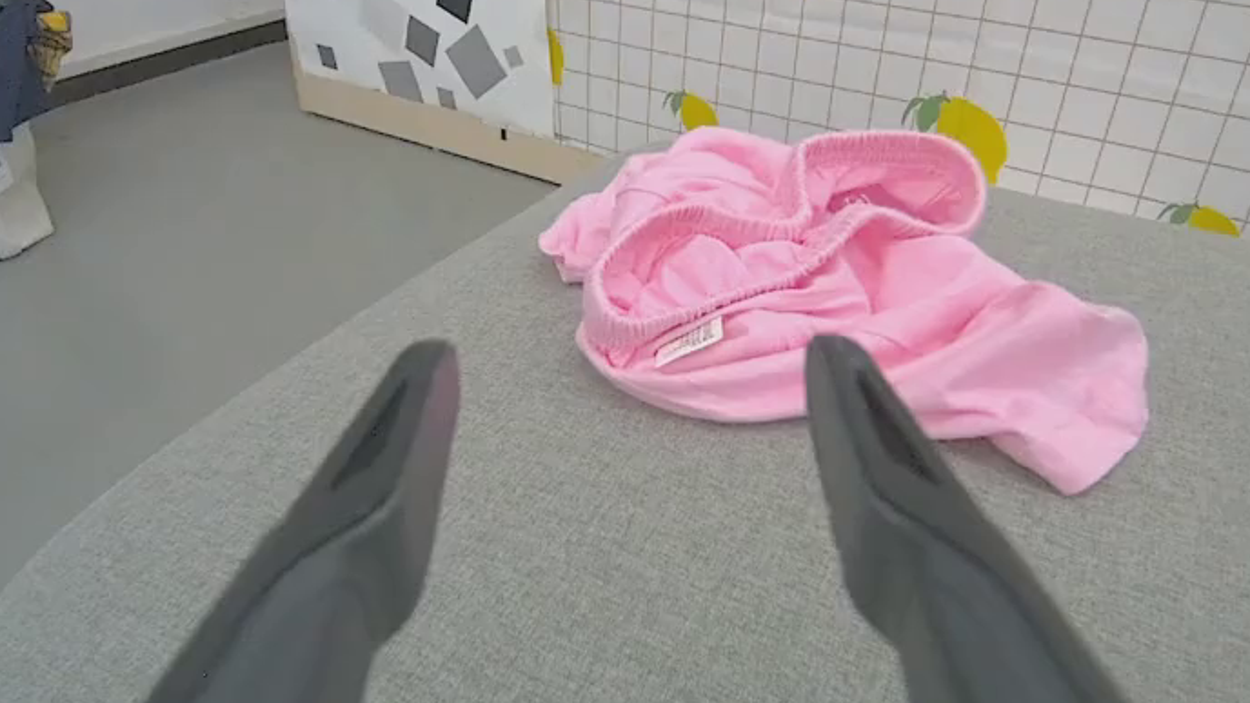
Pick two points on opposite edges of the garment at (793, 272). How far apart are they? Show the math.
Physical size ~ 25.0 cm
Edges: (551, 223), (1147, 344)
Size in the image = sqrt((1147 - 551)**2 + (344 - 223)**2) = 608 px
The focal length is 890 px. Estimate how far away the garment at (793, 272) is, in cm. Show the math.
Depth = focal length * physical size / size in the image = 890 * 25.0 / 608 = 36.6 cm
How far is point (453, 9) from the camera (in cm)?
128.5
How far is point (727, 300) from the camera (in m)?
0.331
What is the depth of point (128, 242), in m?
1.228
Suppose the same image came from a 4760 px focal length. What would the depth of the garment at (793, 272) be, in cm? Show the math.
Depth = focal length * physical size / size in the image = 4760 * 25.0 / 608 = 195.7 cm
